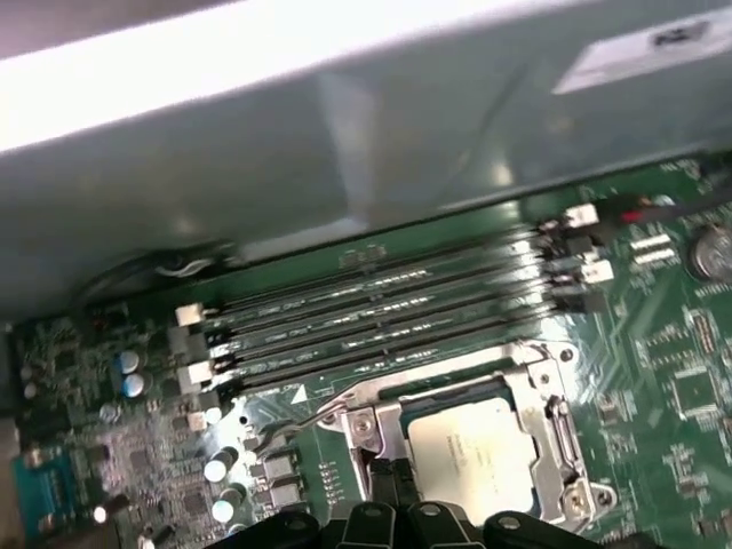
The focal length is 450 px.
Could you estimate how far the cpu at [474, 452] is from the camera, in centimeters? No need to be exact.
16
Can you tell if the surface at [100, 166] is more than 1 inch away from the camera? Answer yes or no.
Yes.
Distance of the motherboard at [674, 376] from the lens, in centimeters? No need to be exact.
17
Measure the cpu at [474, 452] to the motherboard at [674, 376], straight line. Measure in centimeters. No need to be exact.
8
